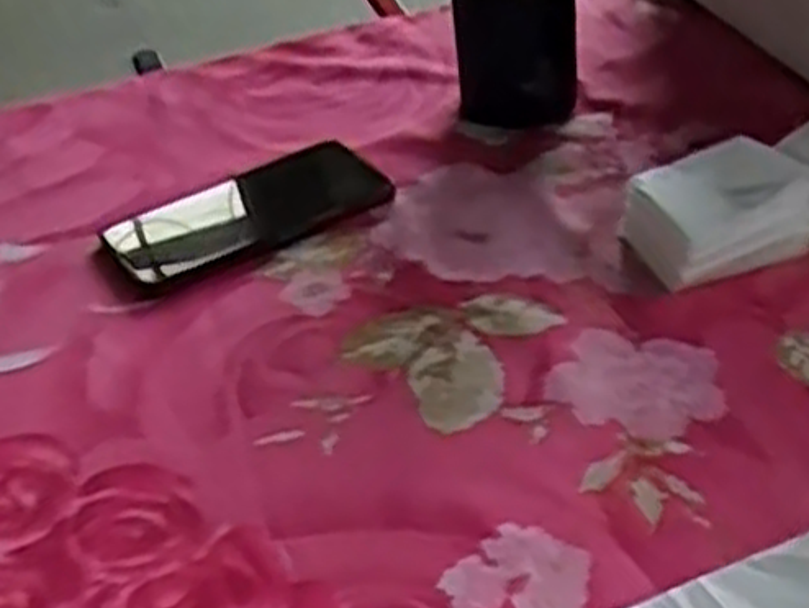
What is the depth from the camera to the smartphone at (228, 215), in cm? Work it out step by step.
Edges: (118, 266), (373, 166)
Actual size across the view ~ 16.3 cm
Apparent size = sqrt((373 - 118)**2 + (266 - 166)**2) = 274 px
Focal length ~ 1120 px
Depth = focal length * actual size / apparent size = 1120 * 16.3 / 274 = 66.6 cm
